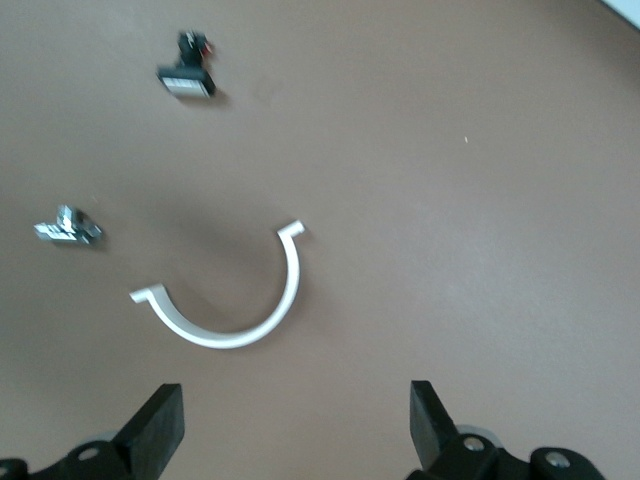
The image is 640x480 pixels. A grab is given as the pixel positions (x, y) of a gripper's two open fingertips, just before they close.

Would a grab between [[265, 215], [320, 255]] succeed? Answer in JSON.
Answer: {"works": false, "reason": "off_balance"}

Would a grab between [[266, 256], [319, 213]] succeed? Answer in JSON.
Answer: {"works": true}

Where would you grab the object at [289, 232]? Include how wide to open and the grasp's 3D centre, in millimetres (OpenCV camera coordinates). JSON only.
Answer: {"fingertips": [[244, 320], [256, 347]], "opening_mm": 33, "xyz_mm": [-78, 96, 415]}

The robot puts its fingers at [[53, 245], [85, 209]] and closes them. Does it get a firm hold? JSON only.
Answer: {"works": true}

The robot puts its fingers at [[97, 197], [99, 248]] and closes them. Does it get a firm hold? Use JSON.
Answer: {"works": false, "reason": "slips"}

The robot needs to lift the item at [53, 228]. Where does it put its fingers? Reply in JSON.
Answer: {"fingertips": [[71, 197], [72, 248]]}

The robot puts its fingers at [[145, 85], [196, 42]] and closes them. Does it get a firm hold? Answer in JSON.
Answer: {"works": false, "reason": "finger_hits_object"}

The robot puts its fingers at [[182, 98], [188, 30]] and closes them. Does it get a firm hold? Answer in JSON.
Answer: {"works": true}

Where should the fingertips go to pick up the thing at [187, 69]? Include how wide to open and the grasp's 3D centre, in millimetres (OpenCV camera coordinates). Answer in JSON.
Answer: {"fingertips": [[162, 64], [223, 82]], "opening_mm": 68, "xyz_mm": [-138, -180, 406]}

